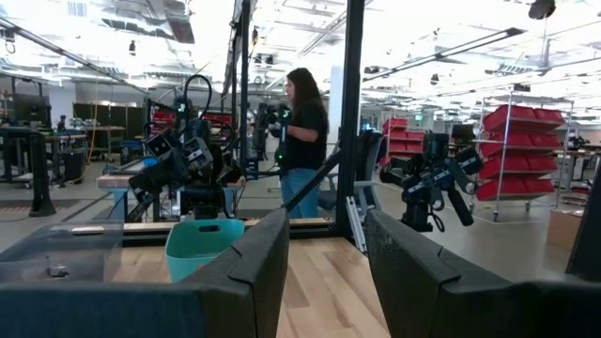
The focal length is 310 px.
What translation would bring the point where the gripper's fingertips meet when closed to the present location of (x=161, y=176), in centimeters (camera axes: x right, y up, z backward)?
(-26.1, 1.1, -43.3)

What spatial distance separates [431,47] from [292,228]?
4912mm

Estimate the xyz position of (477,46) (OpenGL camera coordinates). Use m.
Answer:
(2.604, 1.862, -4.483)

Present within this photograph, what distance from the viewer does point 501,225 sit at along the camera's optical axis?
12.392 feet

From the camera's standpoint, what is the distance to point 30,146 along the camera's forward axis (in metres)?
3.719

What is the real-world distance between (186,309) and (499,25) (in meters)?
5.528

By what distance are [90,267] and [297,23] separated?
14.862ft

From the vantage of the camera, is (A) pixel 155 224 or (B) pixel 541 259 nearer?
(A) pixel 155 224

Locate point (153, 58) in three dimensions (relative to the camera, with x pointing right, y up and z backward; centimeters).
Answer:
(-238.1, 180.5, -482.7)

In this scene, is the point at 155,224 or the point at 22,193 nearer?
the point at 155,224

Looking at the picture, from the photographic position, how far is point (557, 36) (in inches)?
166.88

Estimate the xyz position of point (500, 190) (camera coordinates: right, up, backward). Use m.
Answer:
(2.794, -0.261, -4.248)

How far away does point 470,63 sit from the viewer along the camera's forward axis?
4.720 m

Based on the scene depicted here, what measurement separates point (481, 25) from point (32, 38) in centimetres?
656.5

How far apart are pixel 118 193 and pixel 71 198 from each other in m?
3.388

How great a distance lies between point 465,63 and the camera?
15.547 feet

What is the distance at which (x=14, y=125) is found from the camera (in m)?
4.547

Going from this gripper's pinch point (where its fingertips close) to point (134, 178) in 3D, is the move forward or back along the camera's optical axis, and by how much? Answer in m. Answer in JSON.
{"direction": "forward", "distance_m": 0.413}

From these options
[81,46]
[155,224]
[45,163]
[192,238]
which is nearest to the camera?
[192,238]

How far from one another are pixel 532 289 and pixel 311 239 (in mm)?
775

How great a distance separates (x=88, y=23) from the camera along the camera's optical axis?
4399 mm

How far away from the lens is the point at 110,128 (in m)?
4.924

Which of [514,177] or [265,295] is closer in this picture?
[265,295]

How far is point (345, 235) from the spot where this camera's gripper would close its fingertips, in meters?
0.748

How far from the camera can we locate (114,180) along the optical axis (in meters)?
1.614

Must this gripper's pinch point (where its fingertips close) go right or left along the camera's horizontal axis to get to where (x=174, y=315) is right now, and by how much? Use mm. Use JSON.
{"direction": "left", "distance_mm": 25}

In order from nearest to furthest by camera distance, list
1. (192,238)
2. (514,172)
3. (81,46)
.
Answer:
(192,238), (514,172), (81,46)
